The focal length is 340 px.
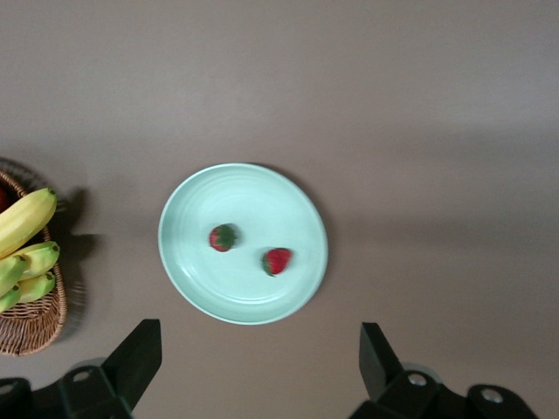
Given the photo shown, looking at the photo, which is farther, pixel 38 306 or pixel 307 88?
pixel 38 306

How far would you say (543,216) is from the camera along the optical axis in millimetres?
356

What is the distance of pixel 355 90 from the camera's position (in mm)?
352

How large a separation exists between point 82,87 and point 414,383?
17.61 inches

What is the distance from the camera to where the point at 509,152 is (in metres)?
0.34

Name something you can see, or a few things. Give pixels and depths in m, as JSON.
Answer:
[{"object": "plate", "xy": [183, 262], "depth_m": 0.422}]

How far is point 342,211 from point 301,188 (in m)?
0.05

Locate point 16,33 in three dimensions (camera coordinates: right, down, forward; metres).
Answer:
(-0.306, -0.207, 0.388)

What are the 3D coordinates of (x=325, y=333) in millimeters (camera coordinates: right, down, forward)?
(55, 153, 432)

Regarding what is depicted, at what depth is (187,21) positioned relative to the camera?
35.8 cm

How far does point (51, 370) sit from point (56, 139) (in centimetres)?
36.1

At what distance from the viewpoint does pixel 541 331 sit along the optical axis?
38.9 cm

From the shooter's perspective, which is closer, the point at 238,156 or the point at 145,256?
the point at 238,156

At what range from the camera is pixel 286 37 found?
0.35 metres

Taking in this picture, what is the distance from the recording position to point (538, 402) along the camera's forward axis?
41.2 centimetres

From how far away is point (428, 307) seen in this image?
0.40 metres

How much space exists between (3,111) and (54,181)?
0.330 feet

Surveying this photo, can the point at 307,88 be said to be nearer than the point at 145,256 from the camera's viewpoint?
Yes
